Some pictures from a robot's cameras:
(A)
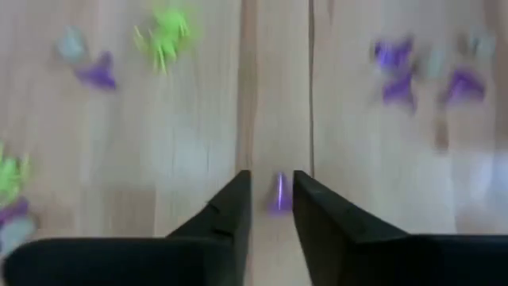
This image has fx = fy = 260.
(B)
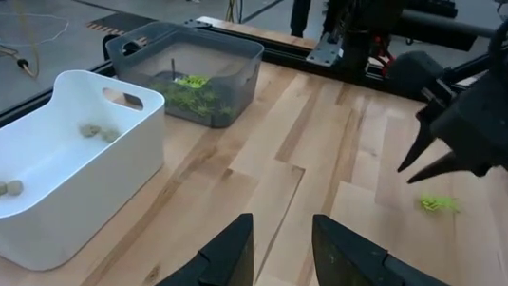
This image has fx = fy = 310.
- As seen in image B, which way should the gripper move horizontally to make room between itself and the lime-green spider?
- left
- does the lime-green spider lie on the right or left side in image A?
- left
